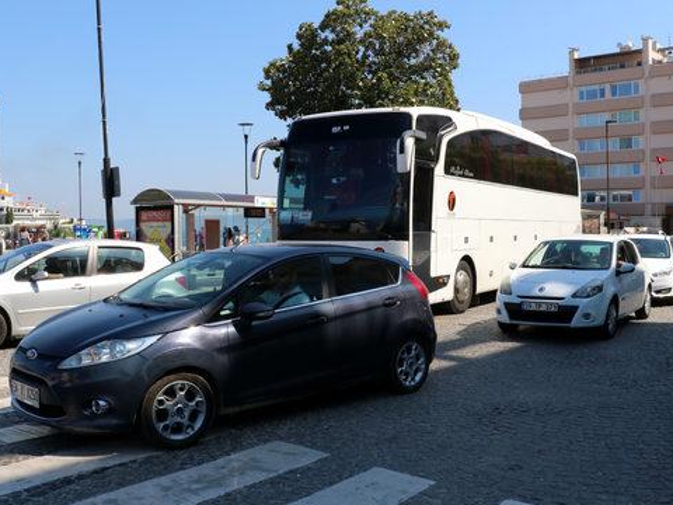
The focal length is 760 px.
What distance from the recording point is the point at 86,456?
18.4 ft

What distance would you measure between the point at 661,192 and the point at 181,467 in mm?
79569

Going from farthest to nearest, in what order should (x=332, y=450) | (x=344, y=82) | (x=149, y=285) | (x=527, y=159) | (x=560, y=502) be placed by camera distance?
1. (x=344, y=82)
2. (x=527, y=159)
3. (x=149, y=285)
4. (x=332, y=450)
5. (x=560, y=502)

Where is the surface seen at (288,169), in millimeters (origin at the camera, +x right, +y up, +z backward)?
(-825, 1429, -13006)

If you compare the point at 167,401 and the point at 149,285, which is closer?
the point at 167,401

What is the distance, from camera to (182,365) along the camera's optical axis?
5732 millimetres

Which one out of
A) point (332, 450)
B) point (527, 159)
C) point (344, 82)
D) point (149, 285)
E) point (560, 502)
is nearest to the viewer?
point (560, 502)

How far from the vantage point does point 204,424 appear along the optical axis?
230 inches

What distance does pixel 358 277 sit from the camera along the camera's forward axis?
7241mm

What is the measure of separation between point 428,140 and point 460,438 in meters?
7.79

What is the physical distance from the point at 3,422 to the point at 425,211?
7.79 m

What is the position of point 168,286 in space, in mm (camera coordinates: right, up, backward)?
(-1469, -302, -6730)

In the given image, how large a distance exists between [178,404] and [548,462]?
2.77 m

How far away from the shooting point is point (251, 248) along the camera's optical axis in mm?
7062

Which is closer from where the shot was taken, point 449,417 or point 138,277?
point 449,417

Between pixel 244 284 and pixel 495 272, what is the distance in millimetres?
10404

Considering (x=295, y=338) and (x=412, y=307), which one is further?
(x=412, y=307)

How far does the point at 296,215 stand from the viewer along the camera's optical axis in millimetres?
12716

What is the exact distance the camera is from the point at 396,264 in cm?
777

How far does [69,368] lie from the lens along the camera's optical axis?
554 cm

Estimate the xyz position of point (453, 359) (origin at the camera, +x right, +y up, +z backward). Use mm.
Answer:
(1481, -1356, -9498)

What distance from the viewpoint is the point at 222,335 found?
5992 mm

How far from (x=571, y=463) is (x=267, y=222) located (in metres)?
24.1
